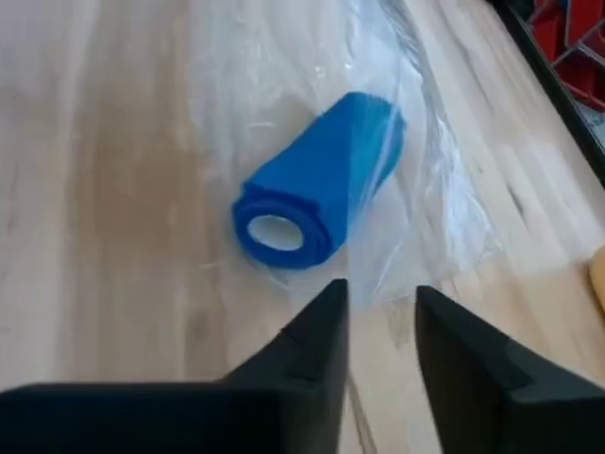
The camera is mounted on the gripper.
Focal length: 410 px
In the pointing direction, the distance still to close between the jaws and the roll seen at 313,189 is 4.8 cm.
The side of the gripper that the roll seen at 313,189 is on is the left.
